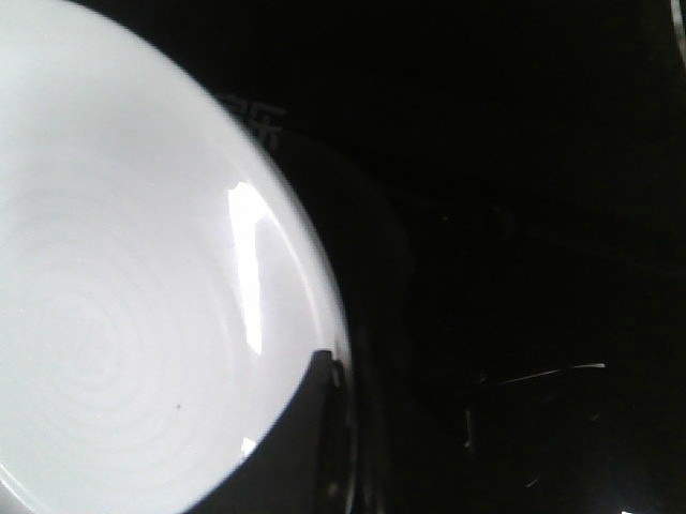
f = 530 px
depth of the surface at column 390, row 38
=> Looks like 7.0in.
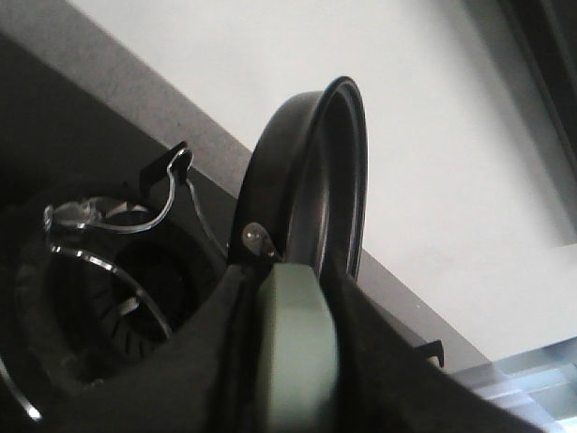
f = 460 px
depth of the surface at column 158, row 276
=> Looks like 11.8in.
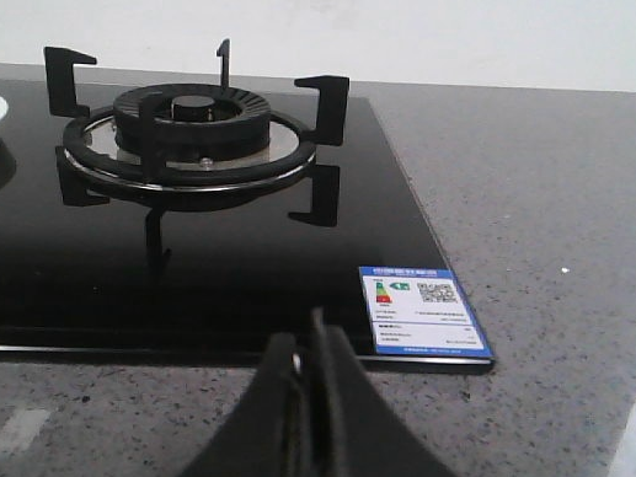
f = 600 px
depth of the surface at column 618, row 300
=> Looks like 11.9in.
